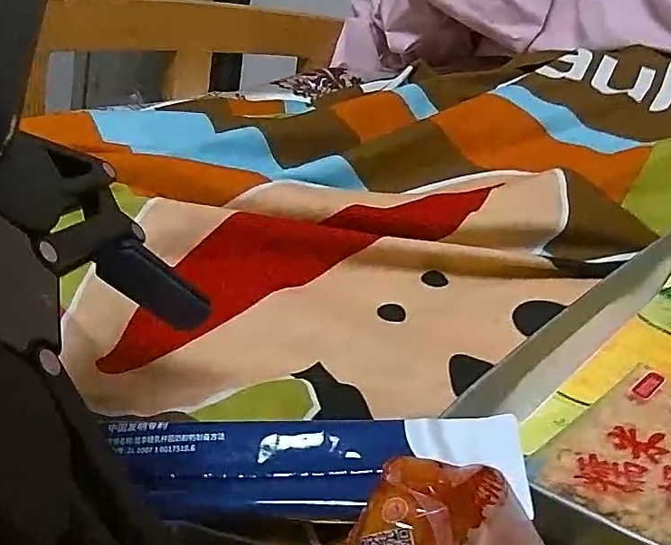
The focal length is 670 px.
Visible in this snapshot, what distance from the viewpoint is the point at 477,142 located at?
0.441m

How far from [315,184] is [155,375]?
15.1 centimetres

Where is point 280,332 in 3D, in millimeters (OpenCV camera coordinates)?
(-25, 27, 313)

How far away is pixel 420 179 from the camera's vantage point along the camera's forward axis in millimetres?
417

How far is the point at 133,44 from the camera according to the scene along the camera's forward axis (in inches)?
24.06

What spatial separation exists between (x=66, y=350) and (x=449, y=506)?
0.615 feet

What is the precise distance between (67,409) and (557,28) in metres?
0.752

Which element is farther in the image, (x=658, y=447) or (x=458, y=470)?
(x=658, y=447)

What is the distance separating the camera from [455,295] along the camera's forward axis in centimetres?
34.4

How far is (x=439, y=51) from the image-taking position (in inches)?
31.22

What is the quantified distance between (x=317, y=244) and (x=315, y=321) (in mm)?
45

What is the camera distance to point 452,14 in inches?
29.26

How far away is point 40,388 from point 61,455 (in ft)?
0.057

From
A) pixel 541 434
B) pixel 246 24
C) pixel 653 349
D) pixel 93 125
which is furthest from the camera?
pixel 246 24

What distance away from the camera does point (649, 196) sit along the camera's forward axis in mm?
391

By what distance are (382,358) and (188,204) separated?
126 mm

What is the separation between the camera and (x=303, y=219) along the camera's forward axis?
360 millimetres

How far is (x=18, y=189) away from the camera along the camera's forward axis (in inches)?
7.18

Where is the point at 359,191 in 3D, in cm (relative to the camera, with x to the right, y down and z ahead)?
(1.3, -4.7, 38.8)

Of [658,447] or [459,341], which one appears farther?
[459,341]

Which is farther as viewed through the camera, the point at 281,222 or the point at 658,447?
the point at 281,222

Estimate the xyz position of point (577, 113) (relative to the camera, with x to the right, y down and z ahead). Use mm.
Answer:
(170, -122, 465)

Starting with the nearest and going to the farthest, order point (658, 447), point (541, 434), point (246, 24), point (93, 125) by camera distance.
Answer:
point (658, 447)
point (541, 434)
point (93, 125)
point (246, 24)
